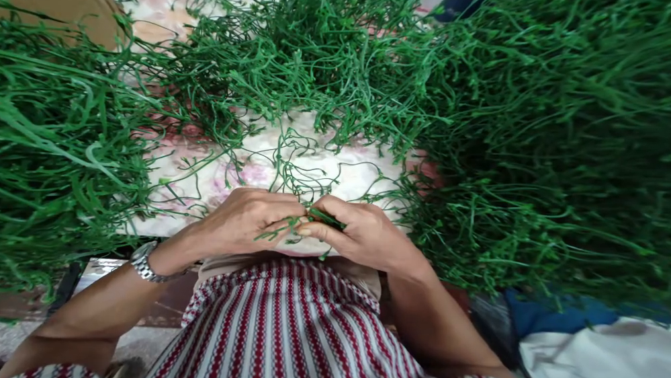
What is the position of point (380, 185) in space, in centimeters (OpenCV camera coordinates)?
(5.8, -0.7, 31.5)

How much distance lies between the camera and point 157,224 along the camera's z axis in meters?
0.205

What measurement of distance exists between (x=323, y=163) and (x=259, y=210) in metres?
0.154

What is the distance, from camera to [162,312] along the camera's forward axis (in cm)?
40.2

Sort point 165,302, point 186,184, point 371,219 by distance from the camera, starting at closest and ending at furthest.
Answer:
1. point 371,219
2. point 186,184
3. point 165,302

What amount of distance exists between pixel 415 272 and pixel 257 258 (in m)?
0.290

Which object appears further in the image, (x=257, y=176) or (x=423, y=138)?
(x=423, y=138)

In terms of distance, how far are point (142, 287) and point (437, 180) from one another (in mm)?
379

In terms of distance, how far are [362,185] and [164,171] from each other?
10.19 inches

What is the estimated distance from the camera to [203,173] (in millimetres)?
233

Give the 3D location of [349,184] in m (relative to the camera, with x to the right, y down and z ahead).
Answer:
(0.016, -0.008, 0.299)

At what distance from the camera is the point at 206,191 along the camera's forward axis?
9.12 inches

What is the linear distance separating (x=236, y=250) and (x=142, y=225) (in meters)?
0.135

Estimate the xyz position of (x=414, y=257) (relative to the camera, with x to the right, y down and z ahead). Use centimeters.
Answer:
(6.5, 7.9, 22.0)

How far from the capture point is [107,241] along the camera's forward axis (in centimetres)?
14.9

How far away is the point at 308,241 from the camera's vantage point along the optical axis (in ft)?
0.852

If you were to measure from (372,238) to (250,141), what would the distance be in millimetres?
210

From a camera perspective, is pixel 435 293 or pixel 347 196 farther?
pixel 347 196

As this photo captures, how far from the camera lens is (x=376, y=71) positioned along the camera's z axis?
27.3 centimetres

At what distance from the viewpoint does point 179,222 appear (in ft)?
0.702

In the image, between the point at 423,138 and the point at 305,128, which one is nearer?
the point at 305,128

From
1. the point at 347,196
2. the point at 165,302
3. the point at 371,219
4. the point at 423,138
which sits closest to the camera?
the point at 371,219

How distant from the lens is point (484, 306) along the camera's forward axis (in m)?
0.822
